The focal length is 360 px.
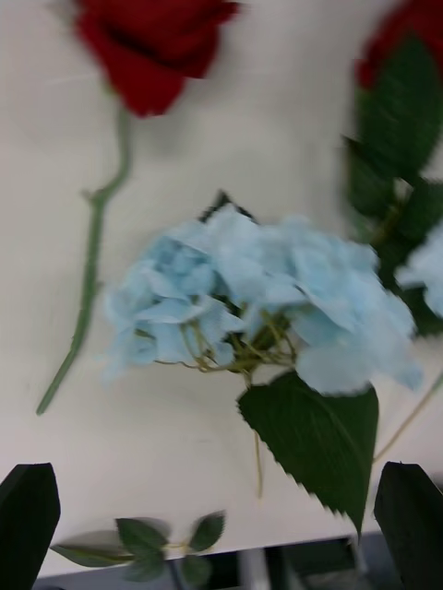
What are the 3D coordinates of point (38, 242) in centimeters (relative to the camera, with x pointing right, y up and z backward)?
(-11.3, 3.3, -22.4)

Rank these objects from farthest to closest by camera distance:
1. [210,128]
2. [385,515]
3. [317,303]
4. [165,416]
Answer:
1. [165,416]
2. [210,128]
3. [317,303]
4. [385,515]

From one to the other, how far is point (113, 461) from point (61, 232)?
0.19 meters

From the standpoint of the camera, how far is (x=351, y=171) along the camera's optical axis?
8.71 inches

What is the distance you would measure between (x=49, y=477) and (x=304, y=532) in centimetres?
37.7

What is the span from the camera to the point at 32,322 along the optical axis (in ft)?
0.80

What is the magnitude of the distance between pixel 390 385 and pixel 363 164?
20.4cm

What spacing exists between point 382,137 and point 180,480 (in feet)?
1.01

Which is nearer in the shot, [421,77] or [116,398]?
[421,77]

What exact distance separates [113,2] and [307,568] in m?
0.69

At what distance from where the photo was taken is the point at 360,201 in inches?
8.86

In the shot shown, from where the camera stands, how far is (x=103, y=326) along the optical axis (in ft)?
0.83

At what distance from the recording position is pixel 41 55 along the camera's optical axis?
0.621ft

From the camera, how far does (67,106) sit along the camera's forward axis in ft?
0.66

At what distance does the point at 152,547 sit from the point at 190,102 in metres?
0.38

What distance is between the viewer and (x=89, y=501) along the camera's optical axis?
1.030ft

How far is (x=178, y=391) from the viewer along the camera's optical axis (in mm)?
285

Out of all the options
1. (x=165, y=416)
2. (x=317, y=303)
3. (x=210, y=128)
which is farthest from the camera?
(x=165, y=416)

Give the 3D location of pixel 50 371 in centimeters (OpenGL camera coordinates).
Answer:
(-12.2, -5.5, -25.9)

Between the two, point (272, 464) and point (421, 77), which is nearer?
point (421, 77)

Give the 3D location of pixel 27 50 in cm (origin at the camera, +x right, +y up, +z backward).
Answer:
(-10.1, 12.9, -18.7)

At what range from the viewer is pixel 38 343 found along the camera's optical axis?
0.25 meters
